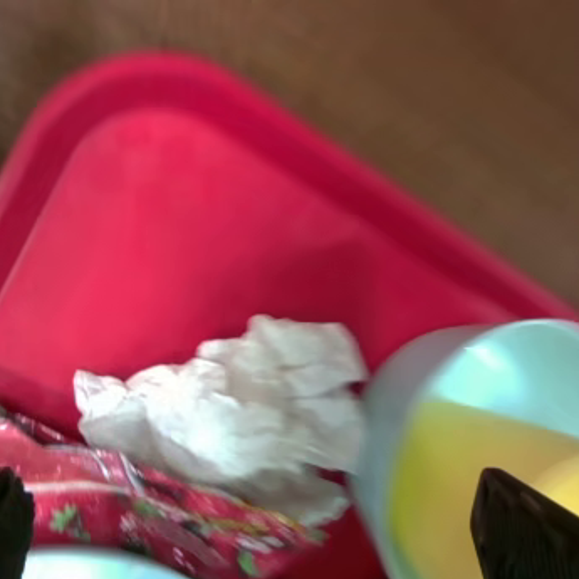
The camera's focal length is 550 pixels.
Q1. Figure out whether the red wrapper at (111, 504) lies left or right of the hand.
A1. left

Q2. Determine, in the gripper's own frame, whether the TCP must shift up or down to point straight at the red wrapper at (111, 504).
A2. Down

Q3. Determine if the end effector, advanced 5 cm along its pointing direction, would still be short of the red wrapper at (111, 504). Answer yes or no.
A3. Yes

